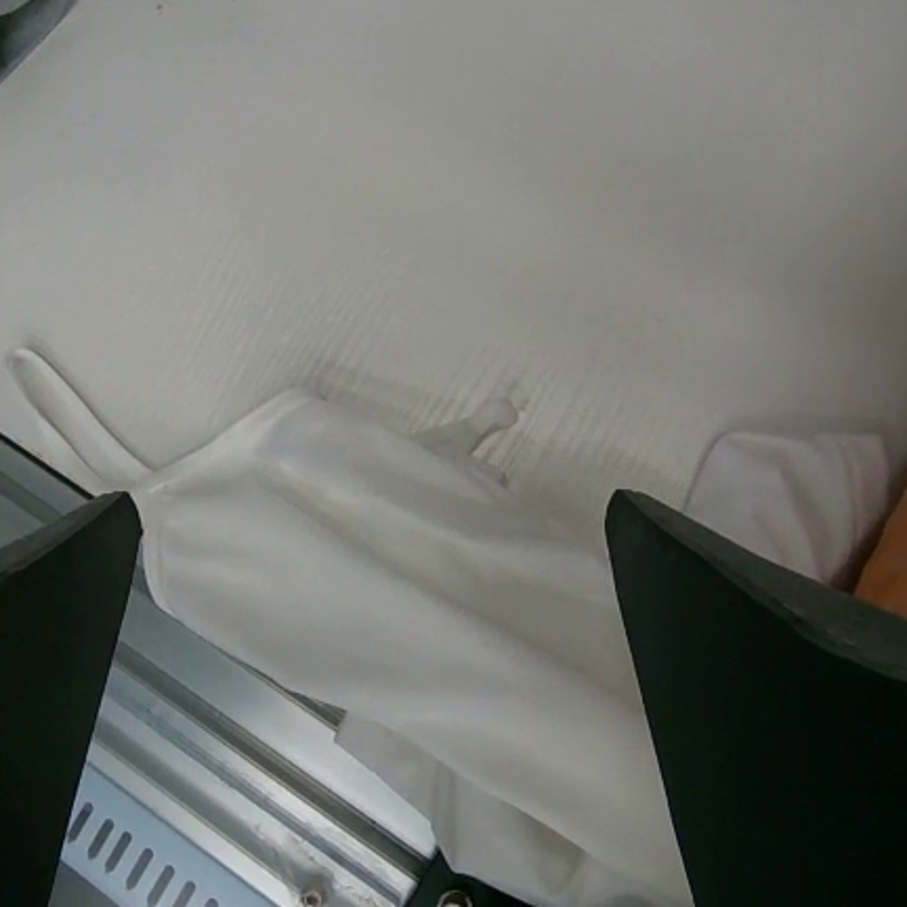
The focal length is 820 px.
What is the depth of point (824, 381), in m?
0.301
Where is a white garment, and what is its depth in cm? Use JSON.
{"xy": [353, 561], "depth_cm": 30.3}
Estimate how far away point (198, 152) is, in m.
0.358
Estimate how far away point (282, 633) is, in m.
0.298
